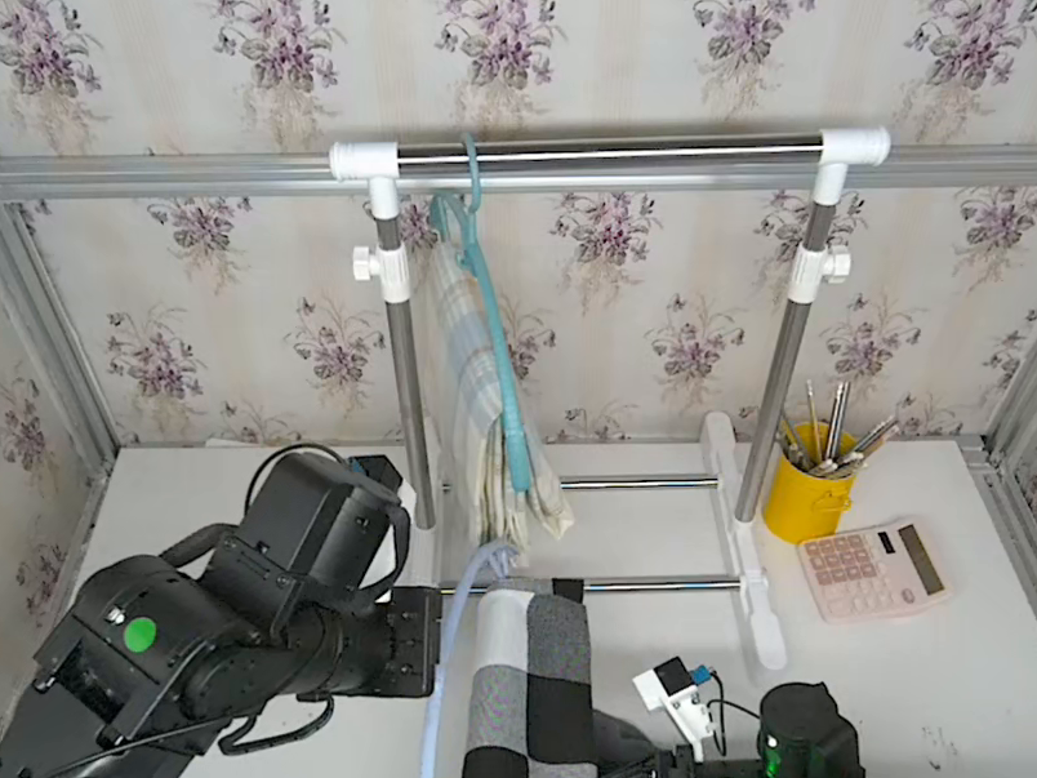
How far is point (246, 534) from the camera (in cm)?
45.8
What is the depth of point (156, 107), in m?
0.940
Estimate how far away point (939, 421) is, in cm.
126.9
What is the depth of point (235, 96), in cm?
93.2
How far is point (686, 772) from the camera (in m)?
0.729
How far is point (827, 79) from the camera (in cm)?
93.6
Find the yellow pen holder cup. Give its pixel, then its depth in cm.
(810, 485), 105.5 cm
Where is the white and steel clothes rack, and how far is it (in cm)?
(378, 167), 73.9 cm
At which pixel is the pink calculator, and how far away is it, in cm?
(890, 568), 108.0 cm
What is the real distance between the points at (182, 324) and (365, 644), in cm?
75.8
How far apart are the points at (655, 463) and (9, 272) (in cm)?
77.5
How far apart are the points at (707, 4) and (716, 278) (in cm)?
30.0
